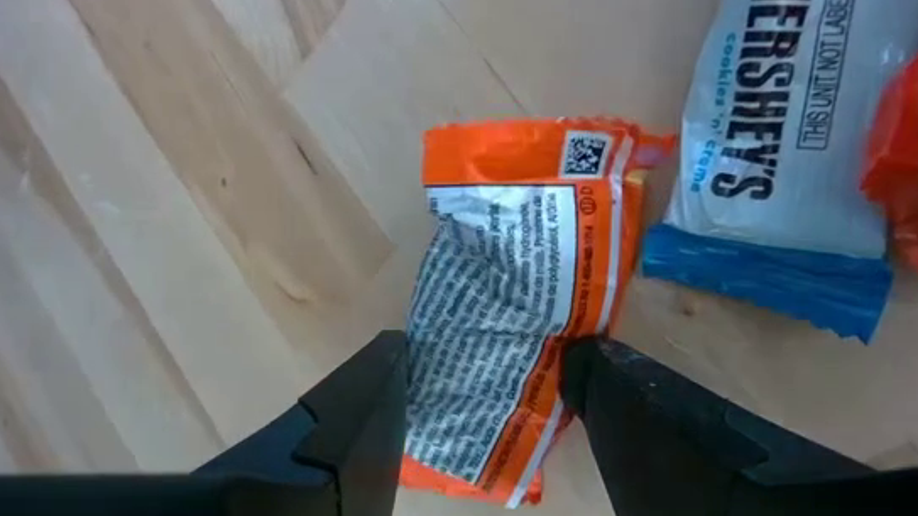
Question: Going from the bottom of the image toward the top, which do you get to later: the orange-wrapped candy at (501, 290) or the white-and-blue candy at (773, 129)?
Answer: the white-and-blue candy

Question: From the camera's view, which of left or right makes the statement 'the orange-wrapped candy at (501, 290) lies to the ___ of the white-and-blue candy at (773, 129)' true?
Answer: left

Question: If this photo were flipped left-to-right, on which side would the white-and-blue candy at (773, 129) appear, right or left?
Answer: left

